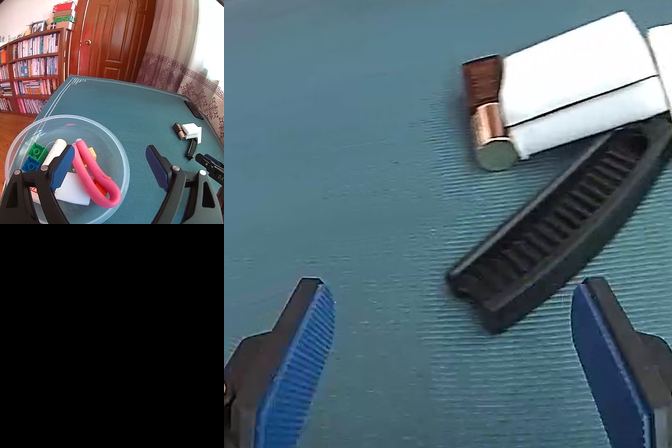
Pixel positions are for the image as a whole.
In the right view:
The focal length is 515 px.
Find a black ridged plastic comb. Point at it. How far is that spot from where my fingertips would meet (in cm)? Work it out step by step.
Where the fingertips would meet: pixel (452, 298), depth ≈ 12.9 cm
Black ridged plastic comb: pixel (562, 222), depth ≈ 17.3 cm
Ahead = object depth − fingertip depth = 17.3 − 12.9 = 4.4 cm
Right of the fingertips ≈ 3.8 cm
Down from the fingertips ≈ -1.4 cm
Distance = √(ahead² + right² + down²) = √(4.4² + 3.8² + (-1.4)²) = 6.0 cm
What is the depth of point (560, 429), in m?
0.131
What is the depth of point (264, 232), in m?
0.225
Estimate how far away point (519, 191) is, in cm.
20.2
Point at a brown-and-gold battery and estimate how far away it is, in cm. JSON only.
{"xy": [489, 117], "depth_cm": 21.3}
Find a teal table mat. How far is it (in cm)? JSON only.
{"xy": [307, 117], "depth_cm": 28.6}
